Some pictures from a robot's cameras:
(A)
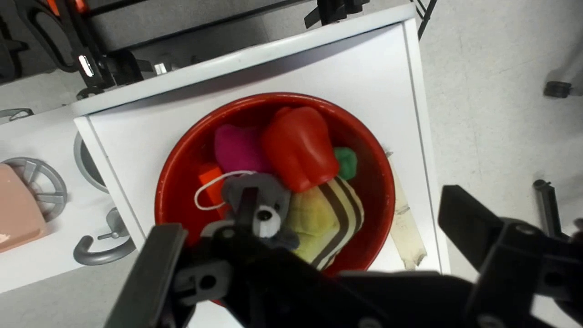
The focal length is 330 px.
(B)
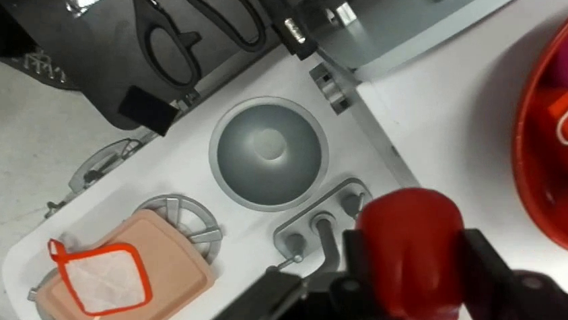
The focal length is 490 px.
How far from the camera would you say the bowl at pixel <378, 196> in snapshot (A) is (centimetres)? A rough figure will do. 23 centimeters
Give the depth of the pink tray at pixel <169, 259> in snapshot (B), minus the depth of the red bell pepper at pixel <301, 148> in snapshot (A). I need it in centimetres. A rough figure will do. 51 centimeters
